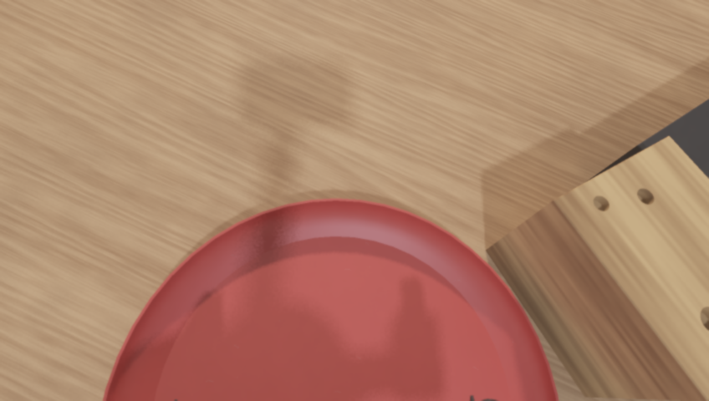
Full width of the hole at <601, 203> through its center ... 7 millimeters
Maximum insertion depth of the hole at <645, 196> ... 5 millimeters
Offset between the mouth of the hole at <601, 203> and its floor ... 4 millimeters
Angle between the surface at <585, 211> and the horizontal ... 0°
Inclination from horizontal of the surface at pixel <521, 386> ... 31°
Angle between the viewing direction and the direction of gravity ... 25°
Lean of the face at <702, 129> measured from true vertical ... 90°
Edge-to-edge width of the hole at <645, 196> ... 7 millimeters
